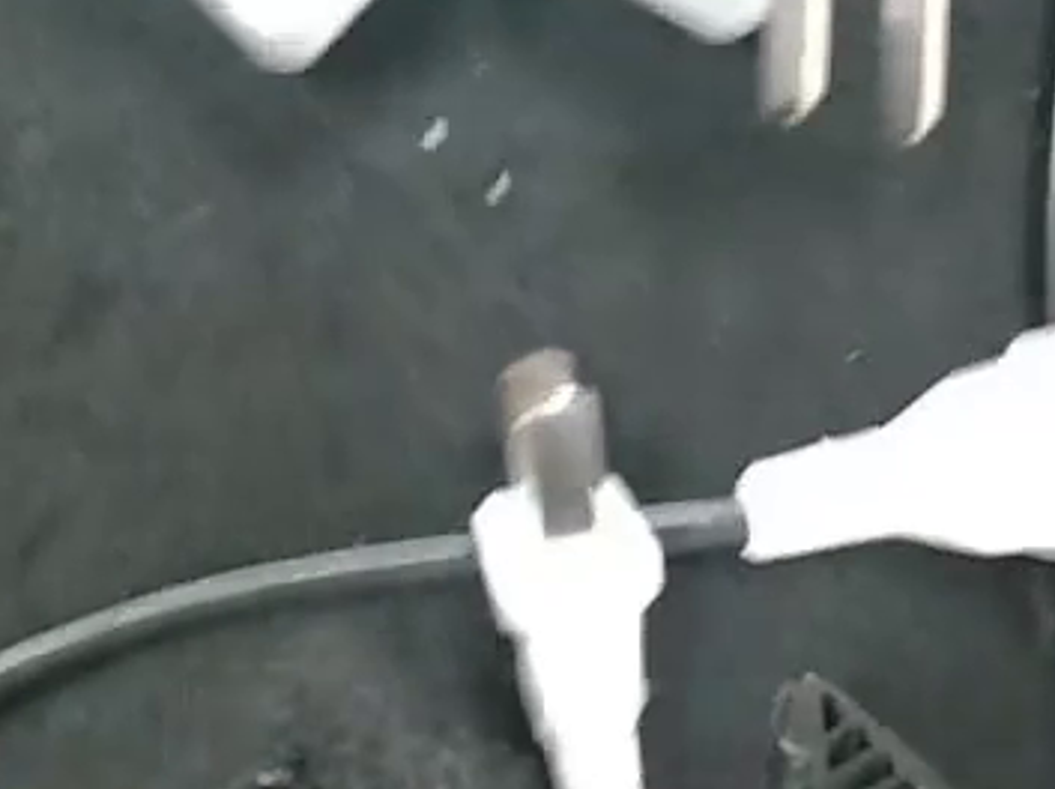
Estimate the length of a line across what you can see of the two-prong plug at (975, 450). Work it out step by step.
True size ≈ 2.1 cm
Edges: (975, 366), (975, 554)
Size in pixels = 554 - 366 = 188 px
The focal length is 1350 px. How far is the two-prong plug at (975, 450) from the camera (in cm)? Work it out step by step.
Depth = focal length × true size / size in pixels = 1350 × 2.1 / 188 = 15.1 cm
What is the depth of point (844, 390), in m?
0.151
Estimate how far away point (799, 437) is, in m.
0.151
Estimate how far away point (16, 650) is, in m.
0.139
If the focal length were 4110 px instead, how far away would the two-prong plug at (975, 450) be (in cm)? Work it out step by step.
Depth = focal length × true size / size in pixels = 4110 × 2.1 / 188 = 45.9 cm
